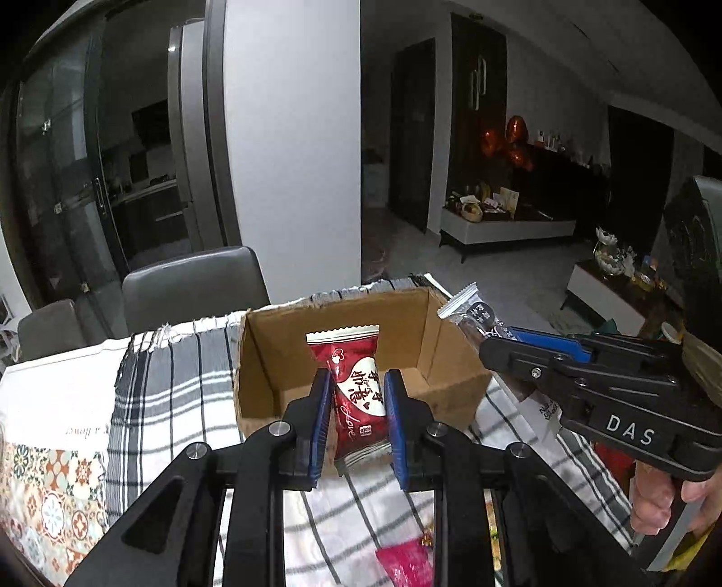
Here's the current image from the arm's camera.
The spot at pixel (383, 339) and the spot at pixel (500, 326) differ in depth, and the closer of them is the spot at pixel (500, 326).
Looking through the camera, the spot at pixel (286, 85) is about 850 mm away.
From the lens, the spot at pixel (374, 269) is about 1743 mm away.
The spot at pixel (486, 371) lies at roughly 224 mm from the camera.
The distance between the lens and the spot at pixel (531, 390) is 126 mm.
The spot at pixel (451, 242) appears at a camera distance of 2419 mm.
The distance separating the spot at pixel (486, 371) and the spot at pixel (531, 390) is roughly 101 mm.
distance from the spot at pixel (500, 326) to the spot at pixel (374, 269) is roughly 1614 mm
